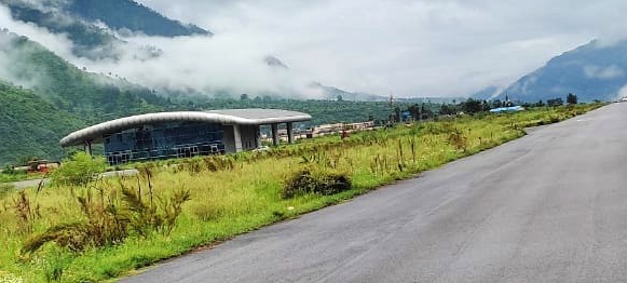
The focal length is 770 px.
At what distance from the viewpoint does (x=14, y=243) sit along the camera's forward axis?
1268 cm

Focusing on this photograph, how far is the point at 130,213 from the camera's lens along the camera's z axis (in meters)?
13.5

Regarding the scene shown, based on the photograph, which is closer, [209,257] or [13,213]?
[209,257]

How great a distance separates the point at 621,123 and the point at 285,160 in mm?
20758

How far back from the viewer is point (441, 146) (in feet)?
123

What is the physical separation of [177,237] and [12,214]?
6.19 m

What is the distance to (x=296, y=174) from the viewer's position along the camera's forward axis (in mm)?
19140

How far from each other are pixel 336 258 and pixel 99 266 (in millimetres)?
3264

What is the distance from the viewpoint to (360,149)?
121 feet

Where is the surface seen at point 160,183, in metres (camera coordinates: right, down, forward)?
(-4.87, 1.37, 25.43)

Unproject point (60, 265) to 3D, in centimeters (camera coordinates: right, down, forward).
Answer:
(-326, 163, 1038)

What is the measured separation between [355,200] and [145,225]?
5.36 meters

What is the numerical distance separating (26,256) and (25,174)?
6334 cm

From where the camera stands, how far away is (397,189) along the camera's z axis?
60.6 feet

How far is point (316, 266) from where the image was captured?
28.2 feet

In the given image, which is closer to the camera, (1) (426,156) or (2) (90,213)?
(2) (90,213)

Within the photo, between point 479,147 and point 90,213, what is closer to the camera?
point 90,213

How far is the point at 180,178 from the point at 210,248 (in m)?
14.1

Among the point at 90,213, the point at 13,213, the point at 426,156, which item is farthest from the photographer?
the point at 426,156

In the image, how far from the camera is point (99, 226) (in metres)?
12.6

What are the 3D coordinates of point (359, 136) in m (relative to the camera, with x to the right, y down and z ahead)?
(4.01, -0.39, 64.95)

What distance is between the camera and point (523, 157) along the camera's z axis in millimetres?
23608

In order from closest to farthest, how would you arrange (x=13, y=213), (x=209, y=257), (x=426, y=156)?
1. (x=209, y=257)
2. (x=13, y=213)
3. (x=426, y=156)
